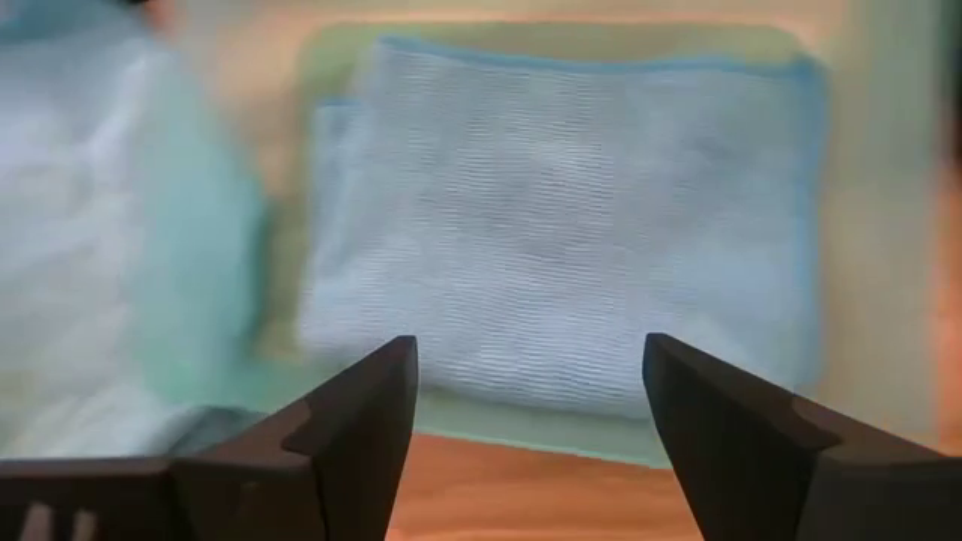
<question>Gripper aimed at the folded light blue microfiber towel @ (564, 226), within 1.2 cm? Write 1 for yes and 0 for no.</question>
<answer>0</answer>
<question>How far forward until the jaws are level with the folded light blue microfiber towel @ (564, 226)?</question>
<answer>Close to 4.4 in.</answer>
